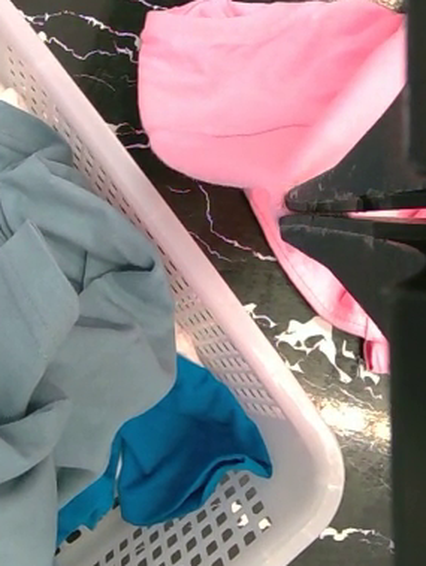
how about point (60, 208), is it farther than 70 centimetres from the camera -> no
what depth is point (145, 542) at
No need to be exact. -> 36 centimetres
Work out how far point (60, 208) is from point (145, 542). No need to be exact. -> 20 centimetres
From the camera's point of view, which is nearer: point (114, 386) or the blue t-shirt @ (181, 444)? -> point (114, 386)
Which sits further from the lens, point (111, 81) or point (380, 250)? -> point (111, 81)
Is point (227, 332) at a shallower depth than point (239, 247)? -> yes
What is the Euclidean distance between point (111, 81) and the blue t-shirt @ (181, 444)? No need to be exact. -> 24 centimetres
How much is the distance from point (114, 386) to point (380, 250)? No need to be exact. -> 23 centimetres
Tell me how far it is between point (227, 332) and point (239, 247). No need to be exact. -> 11 centimetres
